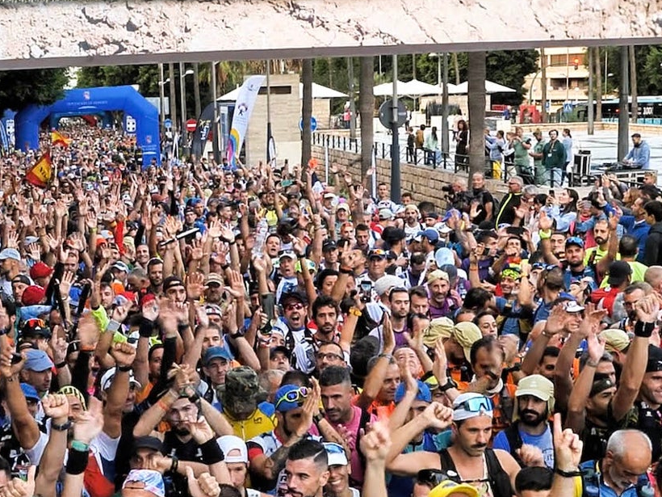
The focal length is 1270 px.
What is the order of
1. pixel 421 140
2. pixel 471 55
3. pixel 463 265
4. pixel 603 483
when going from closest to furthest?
pixel 603 483 → pixel 463 265 → pixel 471 55 → pixel 421 140

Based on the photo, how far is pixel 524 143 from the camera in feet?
89.3

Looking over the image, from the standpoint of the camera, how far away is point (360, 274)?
11869mm

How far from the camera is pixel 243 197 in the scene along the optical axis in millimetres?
21322

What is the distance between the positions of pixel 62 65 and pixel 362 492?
14.6 ft

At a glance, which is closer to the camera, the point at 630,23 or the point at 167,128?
the point at 630,23

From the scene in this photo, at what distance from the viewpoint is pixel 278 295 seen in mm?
11211

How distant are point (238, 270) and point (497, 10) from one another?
175 inches

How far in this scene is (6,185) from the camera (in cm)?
3110

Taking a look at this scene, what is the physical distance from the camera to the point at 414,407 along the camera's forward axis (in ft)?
22.6

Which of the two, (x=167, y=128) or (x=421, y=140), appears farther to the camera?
(x=167, y=128)

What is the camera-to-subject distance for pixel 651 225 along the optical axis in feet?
43.0

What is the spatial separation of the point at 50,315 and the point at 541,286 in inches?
155

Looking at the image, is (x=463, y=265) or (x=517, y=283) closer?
(x=517, y=283)

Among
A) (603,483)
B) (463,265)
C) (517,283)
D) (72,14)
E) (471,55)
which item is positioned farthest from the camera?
(471,55)

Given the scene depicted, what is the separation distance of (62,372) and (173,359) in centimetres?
74

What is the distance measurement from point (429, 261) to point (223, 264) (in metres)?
2.07

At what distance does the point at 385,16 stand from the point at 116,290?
13.5ft

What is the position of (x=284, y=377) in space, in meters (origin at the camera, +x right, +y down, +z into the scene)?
(-0.26, 0.71, 7.03)

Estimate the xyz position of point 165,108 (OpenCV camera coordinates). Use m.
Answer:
(-9.82, -8.31, 75.29)

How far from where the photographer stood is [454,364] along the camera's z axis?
8569 millimetres

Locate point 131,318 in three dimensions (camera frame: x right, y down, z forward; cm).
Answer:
(-157, 55, 997)

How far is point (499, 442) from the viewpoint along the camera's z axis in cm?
671
